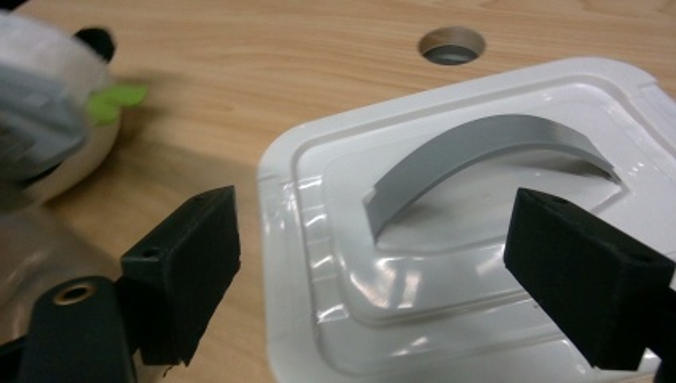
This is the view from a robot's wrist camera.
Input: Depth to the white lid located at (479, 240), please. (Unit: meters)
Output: Estimated at 0.175 m.
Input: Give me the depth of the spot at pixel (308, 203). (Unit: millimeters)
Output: Close to 198 mm.
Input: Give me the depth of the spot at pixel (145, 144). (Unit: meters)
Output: 0.258 m, roughly.
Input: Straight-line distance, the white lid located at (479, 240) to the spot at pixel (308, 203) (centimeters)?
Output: My estimate is 9.3 cm.
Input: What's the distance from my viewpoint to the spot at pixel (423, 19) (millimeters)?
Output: 288 mm from the camera.
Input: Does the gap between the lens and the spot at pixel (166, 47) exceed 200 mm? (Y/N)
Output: Y.
